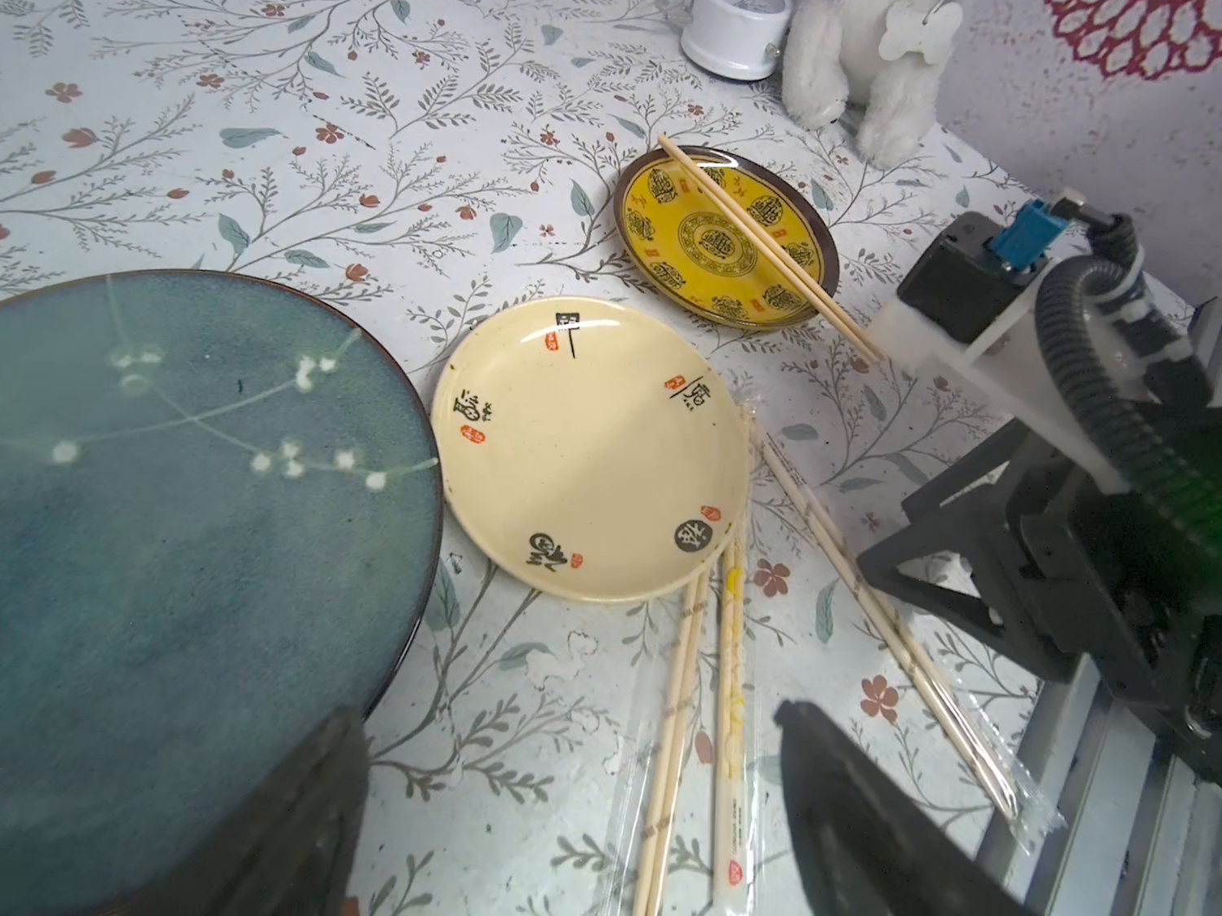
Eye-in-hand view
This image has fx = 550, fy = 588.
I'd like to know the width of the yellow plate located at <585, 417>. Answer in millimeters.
Approx. 148 millimeters
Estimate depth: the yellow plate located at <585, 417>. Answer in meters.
Approx. 0.269 meters
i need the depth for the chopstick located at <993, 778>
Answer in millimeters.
Approx. 230 millimeters
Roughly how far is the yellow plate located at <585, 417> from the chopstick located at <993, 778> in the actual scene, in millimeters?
Approx. 226 millimeters
